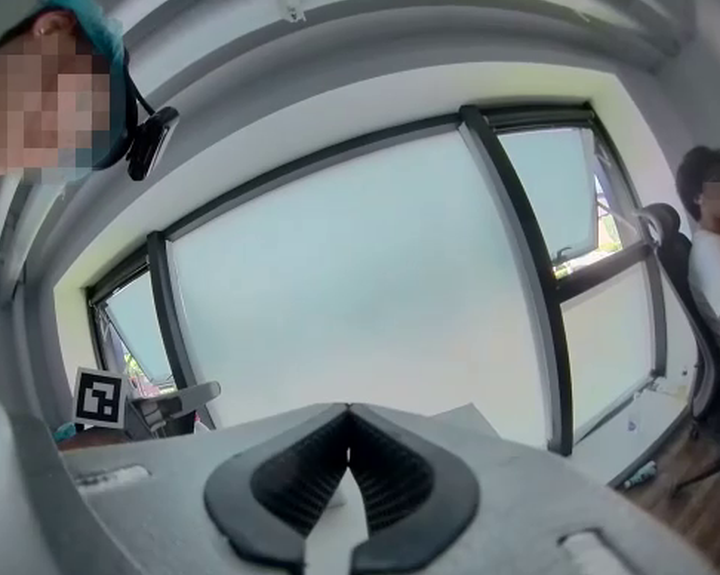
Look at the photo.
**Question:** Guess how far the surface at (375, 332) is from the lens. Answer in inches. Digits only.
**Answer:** 35.3

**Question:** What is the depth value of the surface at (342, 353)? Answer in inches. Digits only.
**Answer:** 35.5

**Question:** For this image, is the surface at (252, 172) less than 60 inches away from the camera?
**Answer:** yes

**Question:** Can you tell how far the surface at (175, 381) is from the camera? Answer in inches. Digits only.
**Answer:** 33.4

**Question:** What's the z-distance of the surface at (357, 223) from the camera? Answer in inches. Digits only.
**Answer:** 36.2

